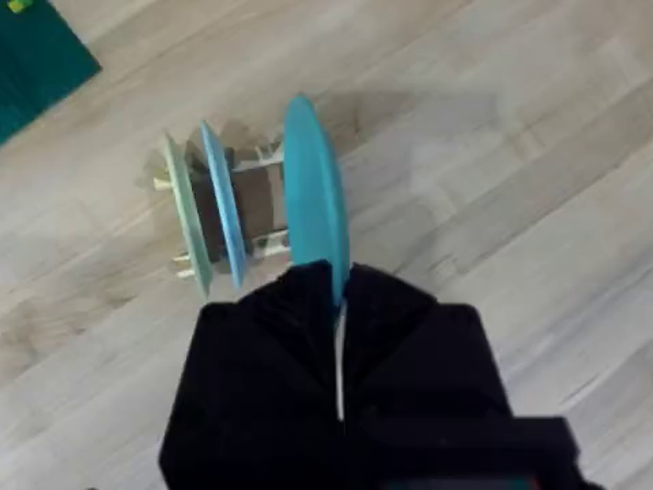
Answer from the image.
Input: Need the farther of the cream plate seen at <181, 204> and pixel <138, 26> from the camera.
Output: Pixel <138, 26>
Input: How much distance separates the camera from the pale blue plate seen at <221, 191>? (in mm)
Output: 283 mm
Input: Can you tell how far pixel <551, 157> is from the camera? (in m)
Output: 0.415 m
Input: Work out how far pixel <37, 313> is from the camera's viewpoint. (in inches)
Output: 15.4 in
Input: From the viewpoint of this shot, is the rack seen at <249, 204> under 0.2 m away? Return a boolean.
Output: False
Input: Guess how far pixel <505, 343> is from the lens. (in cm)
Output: 41.6 cm
